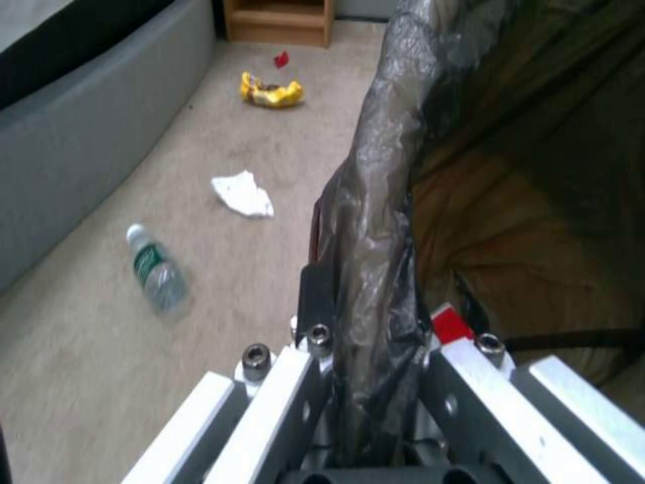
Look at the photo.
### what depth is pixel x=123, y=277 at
I'd estimate 50.7 cm.

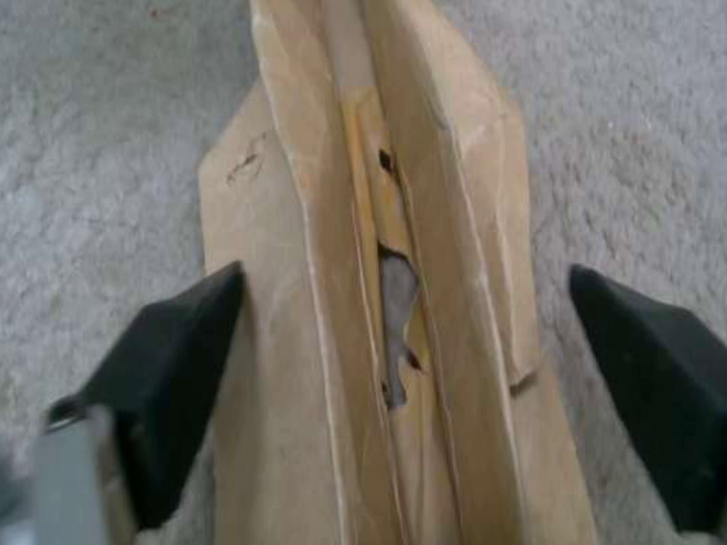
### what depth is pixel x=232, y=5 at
I'd estimate 17.8 cm.

